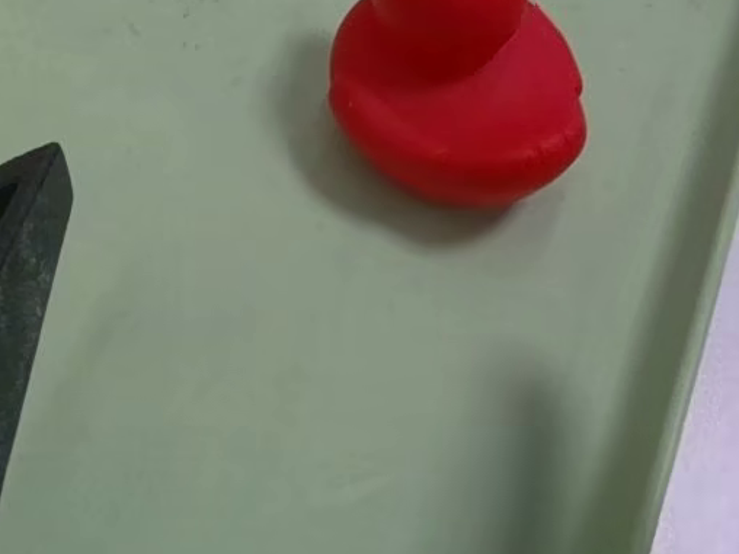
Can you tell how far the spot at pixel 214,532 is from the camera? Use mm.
About 144 mm
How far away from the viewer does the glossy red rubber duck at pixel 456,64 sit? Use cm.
About 15.6 cm
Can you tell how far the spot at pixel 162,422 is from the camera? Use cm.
About 15.0 cm
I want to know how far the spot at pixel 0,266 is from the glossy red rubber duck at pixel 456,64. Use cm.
About 8.7 cm
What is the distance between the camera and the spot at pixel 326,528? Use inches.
About 5.8 in
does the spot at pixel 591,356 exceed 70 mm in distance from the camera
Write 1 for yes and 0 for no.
1
